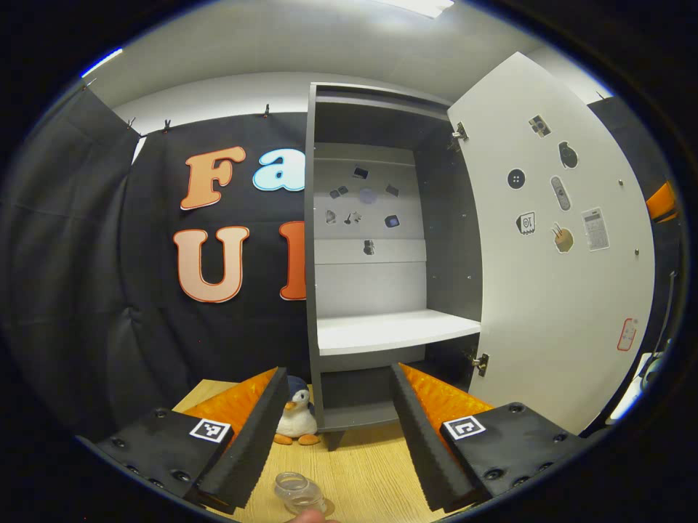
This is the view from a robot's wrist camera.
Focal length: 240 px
**Question:** Which one's further back, point (164, 354) or point (497, 246)? Reply in plain English.
**Answer:** Probably point (164, 354).

**Question:** Next: point (419, 349) or point (239, 325), which is closer to the camera? Reply in plain English.
**Answer:** That's point (419, 349).

**Question:** Depth of point (409, 157) from the viewer? Reply in plain English.
**Answer:** About 28.9 inches.

**Question:** Taking depth into account, what's the distance between point (419, 349) and point (164, 354)? Reply in plain English.
**Answer:** They're about 39.4 inches apart.

